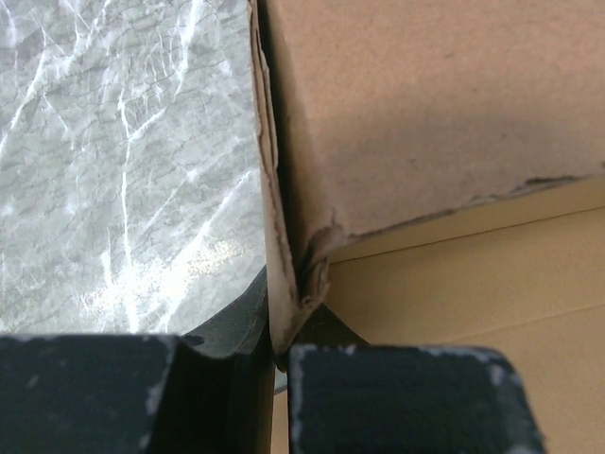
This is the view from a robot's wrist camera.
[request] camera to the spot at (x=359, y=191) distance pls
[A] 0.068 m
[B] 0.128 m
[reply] A
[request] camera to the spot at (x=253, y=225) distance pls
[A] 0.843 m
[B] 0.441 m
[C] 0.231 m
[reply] C
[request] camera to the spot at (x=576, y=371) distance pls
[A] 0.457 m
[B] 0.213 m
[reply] B
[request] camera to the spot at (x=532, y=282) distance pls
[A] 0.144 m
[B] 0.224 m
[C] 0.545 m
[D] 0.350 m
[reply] B
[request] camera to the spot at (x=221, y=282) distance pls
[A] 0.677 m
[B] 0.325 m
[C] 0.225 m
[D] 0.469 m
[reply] C
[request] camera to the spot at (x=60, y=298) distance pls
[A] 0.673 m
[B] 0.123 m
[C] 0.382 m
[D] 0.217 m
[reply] D
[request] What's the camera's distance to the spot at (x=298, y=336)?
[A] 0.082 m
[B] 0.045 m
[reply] A
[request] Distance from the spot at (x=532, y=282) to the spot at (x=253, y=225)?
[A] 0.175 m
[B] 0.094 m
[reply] A
